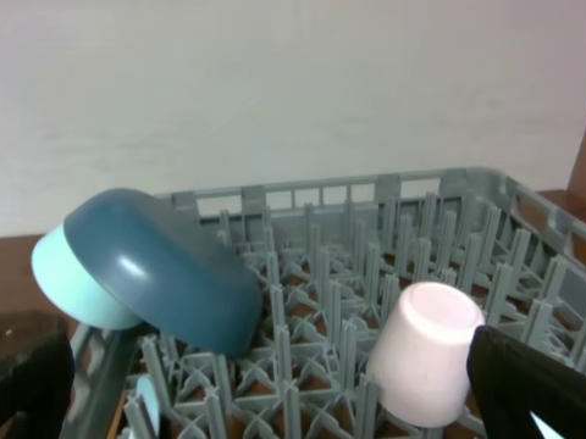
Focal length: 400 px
- Figure out the distance from the fingertips to the pink cup seen at (415, 367). I need it in mm. A rough figure will do. Tell me briefly.
- About 213 mm straight-line.
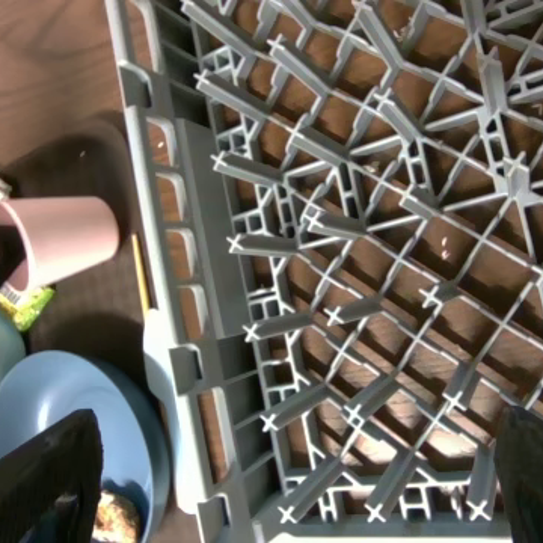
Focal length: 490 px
- Figure out the distance from the fingertips to the large blue plate seen at (56, 383). I need it in mm. A rough figure will do. Tell me briefly.
- About 437 mm straight-line.
